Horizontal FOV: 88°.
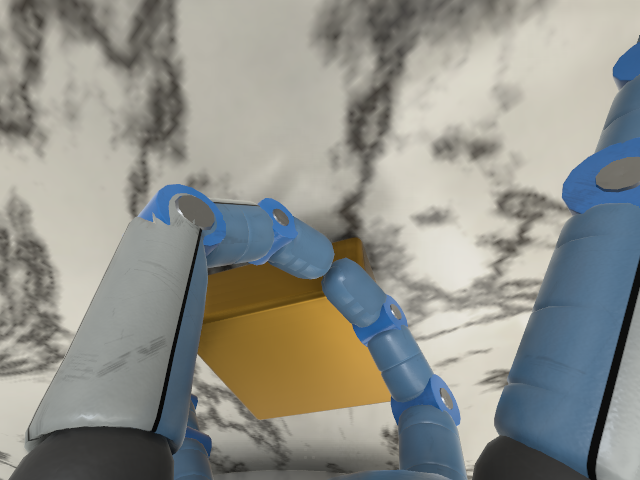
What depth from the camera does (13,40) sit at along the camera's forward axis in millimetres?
125

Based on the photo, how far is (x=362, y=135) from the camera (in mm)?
141

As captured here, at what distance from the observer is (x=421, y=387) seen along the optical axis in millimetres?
115

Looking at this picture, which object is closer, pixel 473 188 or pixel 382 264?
pixel 473 188

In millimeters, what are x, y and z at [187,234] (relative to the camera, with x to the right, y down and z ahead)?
(-28, -1, 69)

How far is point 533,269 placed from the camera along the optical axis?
0.181 metres

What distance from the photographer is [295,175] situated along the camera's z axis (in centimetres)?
15.3

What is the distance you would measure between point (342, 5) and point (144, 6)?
0.231 feet

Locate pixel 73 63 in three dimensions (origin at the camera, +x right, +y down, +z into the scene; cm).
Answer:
(-9.6, -6.9, 12.9)

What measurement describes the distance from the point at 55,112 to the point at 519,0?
0.606ft

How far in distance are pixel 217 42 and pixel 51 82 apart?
72 mm

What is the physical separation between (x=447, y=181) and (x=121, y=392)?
0.479ft

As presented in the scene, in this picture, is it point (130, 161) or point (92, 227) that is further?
point (92, 227)

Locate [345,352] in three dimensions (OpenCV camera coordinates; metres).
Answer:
(0.013, 0.058, 0.169)

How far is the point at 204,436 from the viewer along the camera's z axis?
0.126 m

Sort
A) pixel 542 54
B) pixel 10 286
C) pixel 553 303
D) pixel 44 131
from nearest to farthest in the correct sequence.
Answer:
pixel 553 303 < pixel 542 54 < pixel 44 131 < pixel 10 286

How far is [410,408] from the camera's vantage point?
0.112m

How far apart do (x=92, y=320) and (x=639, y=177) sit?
0.088m

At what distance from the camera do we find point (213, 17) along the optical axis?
0.389ft

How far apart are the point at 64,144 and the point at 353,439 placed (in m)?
0.315

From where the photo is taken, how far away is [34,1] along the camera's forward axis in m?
0.118

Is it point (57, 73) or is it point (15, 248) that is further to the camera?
point (15, 248)

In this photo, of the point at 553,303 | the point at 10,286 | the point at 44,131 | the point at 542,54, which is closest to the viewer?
the point at 553,303
